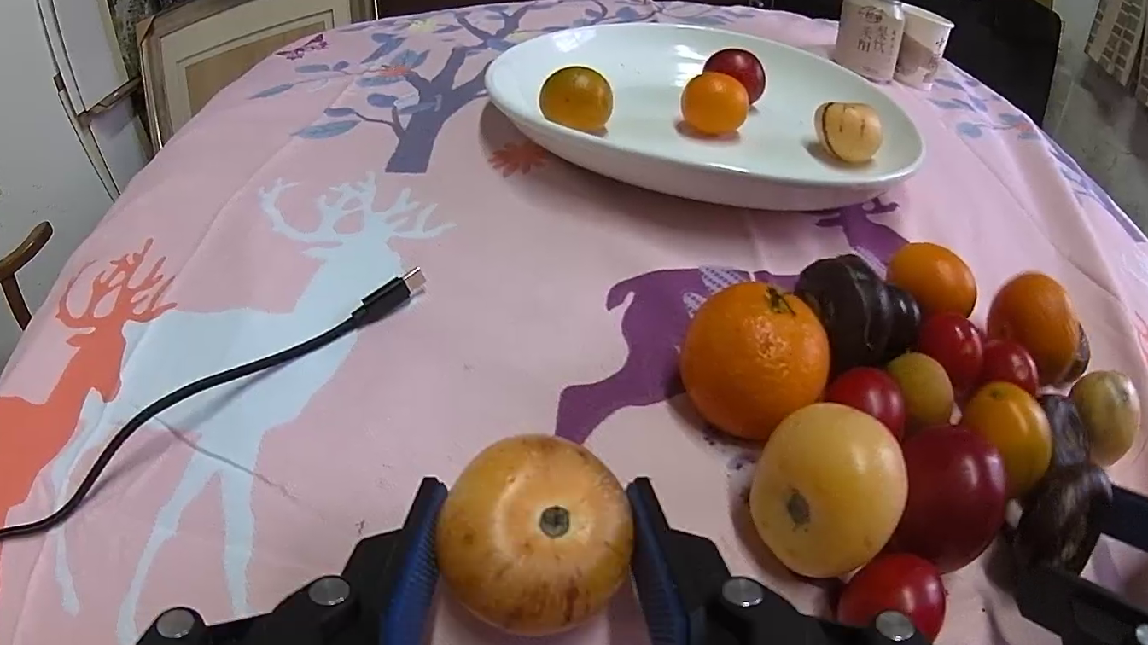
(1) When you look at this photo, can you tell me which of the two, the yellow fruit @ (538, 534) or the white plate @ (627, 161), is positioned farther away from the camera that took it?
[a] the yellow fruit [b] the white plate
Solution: [b] the white plate
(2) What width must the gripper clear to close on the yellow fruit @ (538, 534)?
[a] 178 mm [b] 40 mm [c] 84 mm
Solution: [b] 40 mm
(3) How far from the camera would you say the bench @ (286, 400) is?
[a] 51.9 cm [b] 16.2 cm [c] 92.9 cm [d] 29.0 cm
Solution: [b] 16.2 cm
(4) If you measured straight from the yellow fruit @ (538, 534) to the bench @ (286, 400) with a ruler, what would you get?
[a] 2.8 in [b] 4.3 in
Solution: [b] 4.3 in
